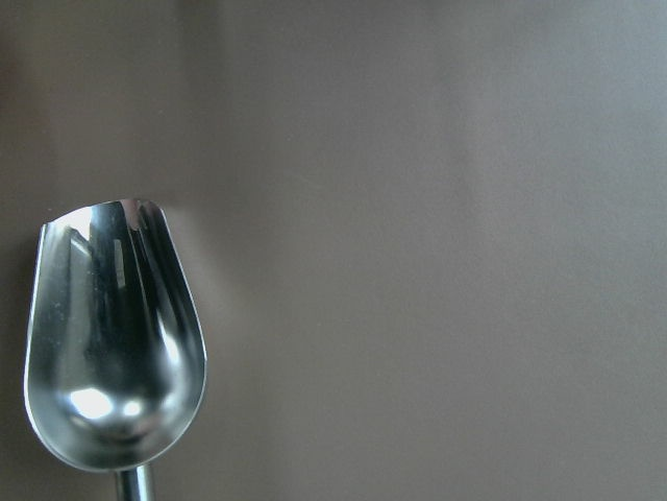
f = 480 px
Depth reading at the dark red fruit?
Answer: I don't see any dark red fruit in this image.
Find a steel scoop. Give the pixel, then the depth in millimeters.
Answer: column 114, row 340, 267 millimetres
